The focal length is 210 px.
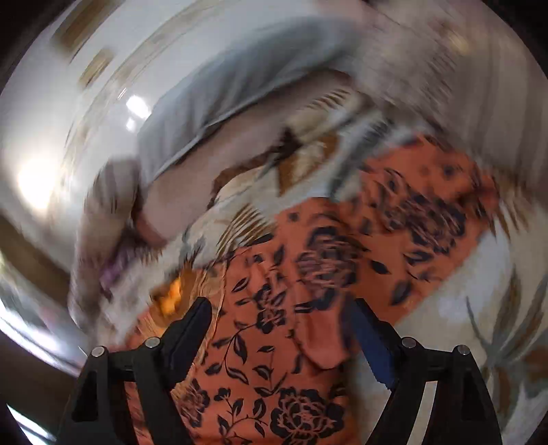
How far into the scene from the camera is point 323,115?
0.348 metres

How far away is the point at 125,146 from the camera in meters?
0.539

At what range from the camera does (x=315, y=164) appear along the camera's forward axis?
0.361 metres

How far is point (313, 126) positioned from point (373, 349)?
393mm

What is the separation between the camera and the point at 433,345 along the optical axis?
14.4 cm

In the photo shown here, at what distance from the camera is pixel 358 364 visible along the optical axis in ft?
0.581

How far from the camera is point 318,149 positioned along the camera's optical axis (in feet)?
1.191

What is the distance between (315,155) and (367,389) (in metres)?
0.368

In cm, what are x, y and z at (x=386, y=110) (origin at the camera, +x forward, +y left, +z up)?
(31.7, -21.4, 25.7)

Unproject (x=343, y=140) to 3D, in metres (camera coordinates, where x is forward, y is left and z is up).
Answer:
(0.339, -0.118, 0.180)

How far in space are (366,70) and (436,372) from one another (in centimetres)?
45.6

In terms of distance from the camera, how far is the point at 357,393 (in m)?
0.159

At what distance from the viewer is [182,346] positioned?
7.0 cm

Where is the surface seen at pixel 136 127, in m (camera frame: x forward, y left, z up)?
(0.509, 0.469, 0.376)
